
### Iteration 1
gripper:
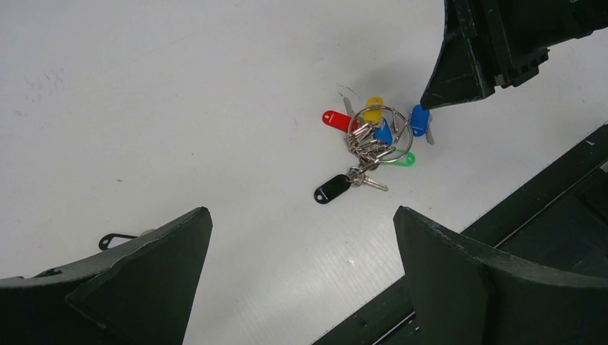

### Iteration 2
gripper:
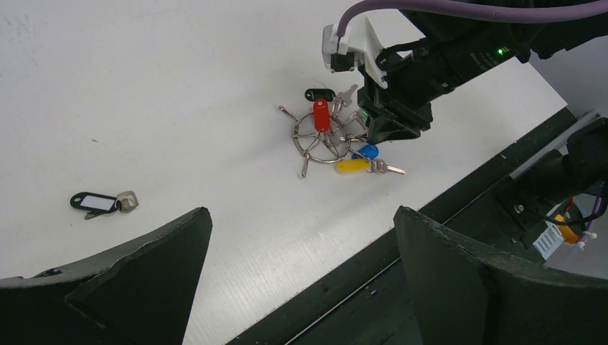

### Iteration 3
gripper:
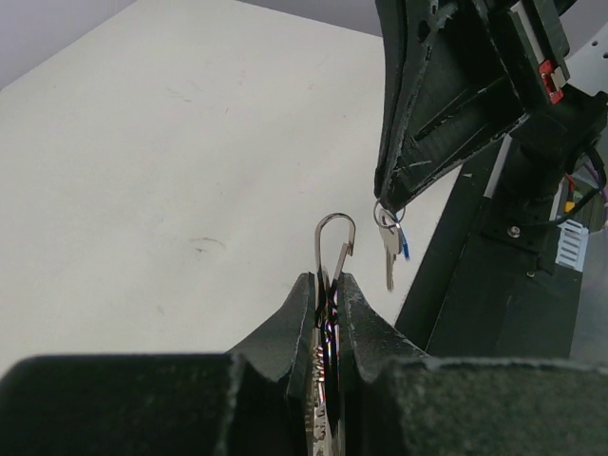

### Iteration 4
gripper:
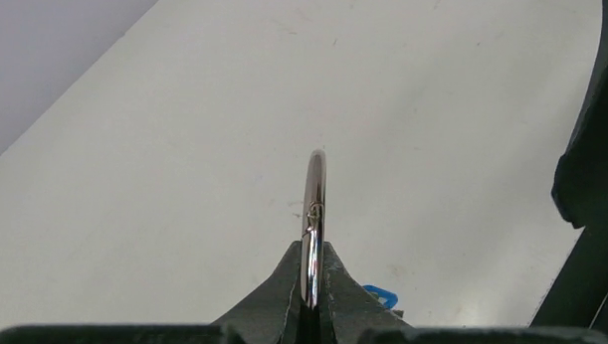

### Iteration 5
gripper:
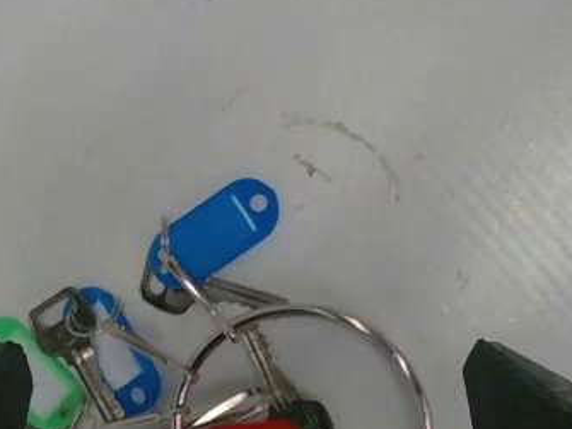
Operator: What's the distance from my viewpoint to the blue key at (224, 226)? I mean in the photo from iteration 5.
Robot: 24.9 centimeters.
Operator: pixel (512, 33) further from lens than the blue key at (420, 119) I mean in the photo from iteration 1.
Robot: No.
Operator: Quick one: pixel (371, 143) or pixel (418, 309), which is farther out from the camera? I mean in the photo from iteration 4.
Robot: Pixel (371, 143).
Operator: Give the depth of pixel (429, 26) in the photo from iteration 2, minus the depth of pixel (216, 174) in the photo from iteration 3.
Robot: -27.3 centimeters.
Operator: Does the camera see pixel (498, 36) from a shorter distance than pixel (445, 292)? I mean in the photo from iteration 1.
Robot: No.
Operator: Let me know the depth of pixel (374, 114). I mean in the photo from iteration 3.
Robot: 59.7 centimeters.
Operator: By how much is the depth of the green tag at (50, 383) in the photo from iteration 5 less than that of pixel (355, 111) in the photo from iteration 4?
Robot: 24.5 centimeters.
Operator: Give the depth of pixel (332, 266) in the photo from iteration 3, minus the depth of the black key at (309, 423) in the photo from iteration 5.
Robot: 22.2 centimeters.
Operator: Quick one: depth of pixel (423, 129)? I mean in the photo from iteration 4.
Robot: 46.1 centimeters.
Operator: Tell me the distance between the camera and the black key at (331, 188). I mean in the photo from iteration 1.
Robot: 37.3 centimeters.
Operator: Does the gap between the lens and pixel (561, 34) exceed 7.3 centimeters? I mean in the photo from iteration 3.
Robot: Yes.
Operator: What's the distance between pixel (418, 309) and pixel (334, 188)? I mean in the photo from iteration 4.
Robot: 15.2 centimeters.
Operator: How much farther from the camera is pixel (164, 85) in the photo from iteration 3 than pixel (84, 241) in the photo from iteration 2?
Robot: 34.2 centimeters.
